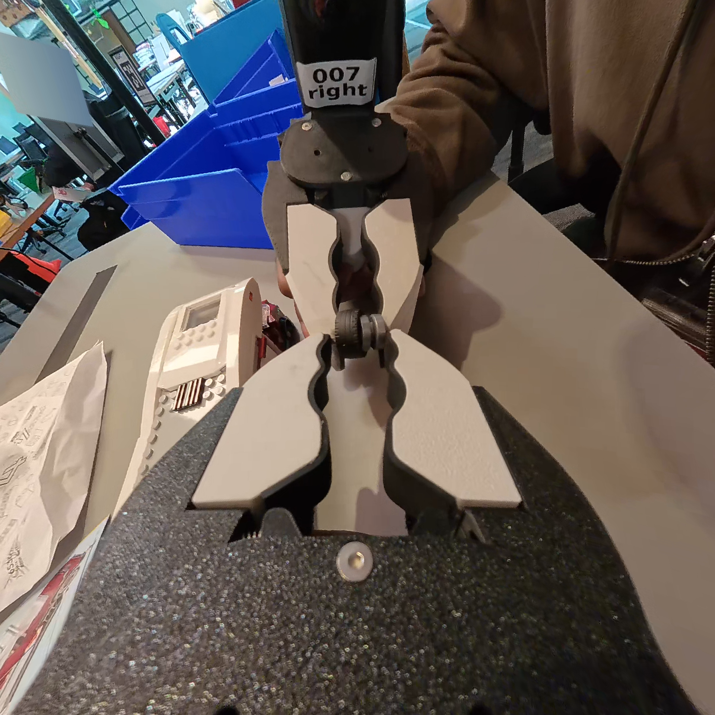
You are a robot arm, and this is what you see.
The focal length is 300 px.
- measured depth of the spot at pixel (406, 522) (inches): 6.5
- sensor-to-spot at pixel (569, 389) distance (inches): 6.9
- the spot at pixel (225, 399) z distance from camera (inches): 3.5
